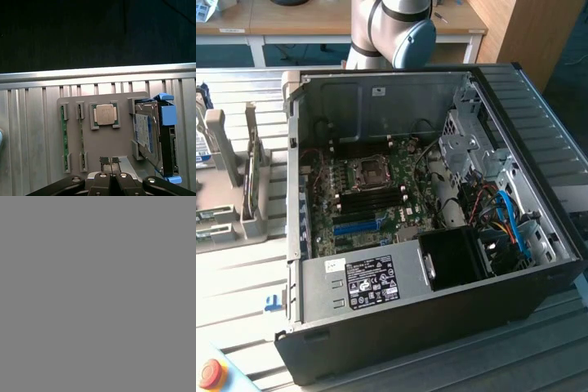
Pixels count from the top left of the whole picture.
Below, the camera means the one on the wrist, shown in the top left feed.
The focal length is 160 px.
The hard drive located at [151, 134] appears at a camera distance of 9.6 in.
Along the camera's viewing axis, the processor chip located at [105, 115] is 13.7 in out.
Seen from the camera, the spot at pixel [61, 49] lies at a depth of 48.6 in.
The grey fixture located at [102, 141] has a depth from the camera of 14.1 in.
Judging by eye, the spot at pixel [109, 134] is 14.1 in from the camera.
Judging by eye, the spot at pixel [86, 17] is 49.6 in from the camera.
The spot at pixel [148, 72] lies at roughly 14.9 in from the camera.
The distance between the lens and the spot at pixel [49, 131] is 14.4 in.
